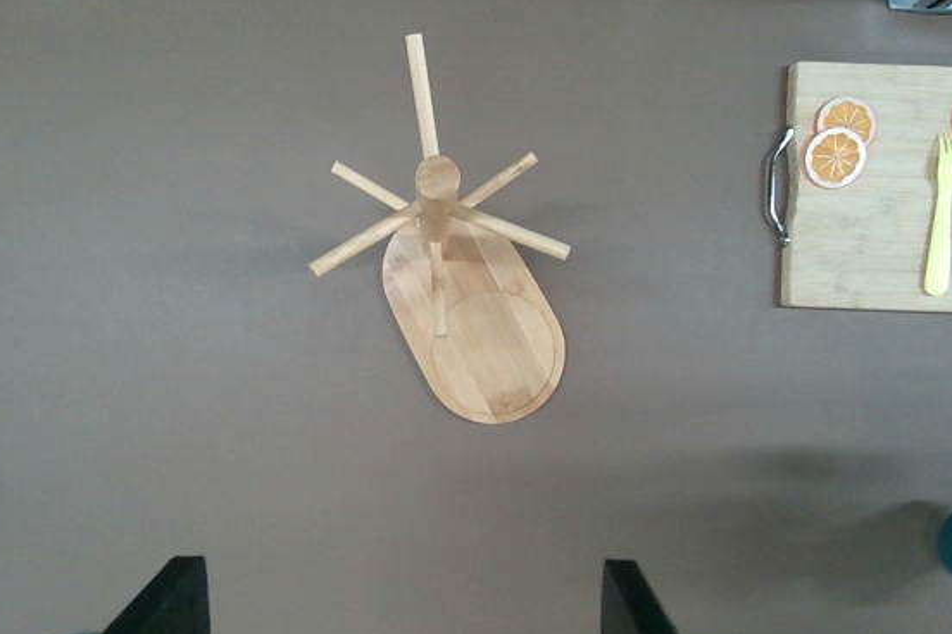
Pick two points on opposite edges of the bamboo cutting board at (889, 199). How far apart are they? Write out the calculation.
Actual span ≈ 23.7 cm
Edges: (886, 308), (893, 65)
Span in pixels = √((893 − 886)² + (308 − 65)²) = 243 px
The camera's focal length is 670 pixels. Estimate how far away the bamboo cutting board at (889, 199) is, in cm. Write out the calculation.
Distance = focal length × actual span ÷ span in pixels = 670 × 23.7 ÷ 243 = 65.3 cm
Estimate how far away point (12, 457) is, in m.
0.641
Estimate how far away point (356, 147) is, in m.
0.648
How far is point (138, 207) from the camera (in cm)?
64.2
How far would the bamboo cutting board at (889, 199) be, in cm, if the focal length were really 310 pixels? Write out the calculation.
Distance = focal length × actual span ÷ span in pixels = 310 × 23.7 ÷ 243 = 30.2 cm
